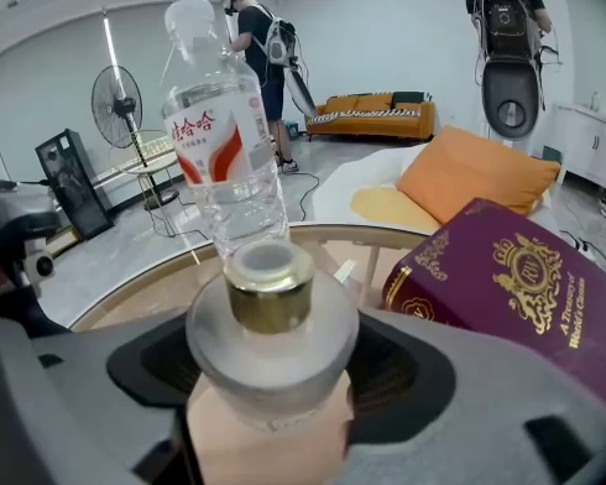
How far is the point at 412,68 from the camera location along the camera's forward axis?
1700 mm

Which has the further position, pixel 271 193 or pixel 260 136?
pixel 271 193

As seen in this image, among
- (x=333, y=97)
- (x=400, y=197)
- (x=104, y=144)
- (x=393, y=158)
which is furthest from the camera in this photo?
(x=333, y=97)

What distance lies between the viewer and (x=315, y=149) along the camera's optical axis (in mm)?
2380

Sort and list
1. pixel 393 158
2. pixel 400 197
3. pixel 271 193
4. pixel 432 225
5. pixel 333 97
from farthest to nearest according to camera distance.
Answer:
pixel 333 97
pixel 393 158
pixel 400 197
pixel 432 225
pixel 271 193

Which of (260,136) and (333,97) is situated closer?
(260,136)

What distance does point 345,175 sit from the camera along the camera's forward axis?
34.80 inches

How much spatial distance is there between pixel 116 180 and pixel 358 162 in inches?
101.56

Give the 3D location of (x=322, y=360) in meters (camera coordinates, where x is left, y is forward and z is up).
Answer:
(-0.009, 0.072, -0.048)

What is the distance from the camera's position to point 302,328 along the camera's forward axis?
2.80 inches

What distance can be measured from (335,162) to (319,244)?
5.895 feet

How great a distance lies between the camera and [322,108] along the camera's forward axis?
264.9 centimetres

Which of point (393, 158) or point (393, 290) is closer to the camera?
point (393, 290)

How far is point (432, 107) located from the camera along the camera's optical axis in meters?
1.70

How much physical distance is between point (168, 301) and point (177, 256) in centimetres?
6.6

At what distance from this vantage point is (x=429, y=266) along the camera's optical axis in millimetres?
122

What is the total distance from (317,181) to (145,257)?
1.41m

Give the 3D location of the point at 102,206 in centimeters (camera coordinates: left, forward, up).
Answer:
(201.9, 122.2, 31.2)

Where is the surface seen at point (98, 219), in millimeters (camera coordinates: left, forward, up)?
(2059, 1220, 167)

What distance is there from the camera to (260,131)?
102 mm

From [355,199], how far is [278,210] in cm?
67.8

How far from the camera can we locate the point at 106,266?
0.91 m

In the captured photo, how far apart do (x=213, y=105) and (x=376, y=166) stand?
37.41 inches
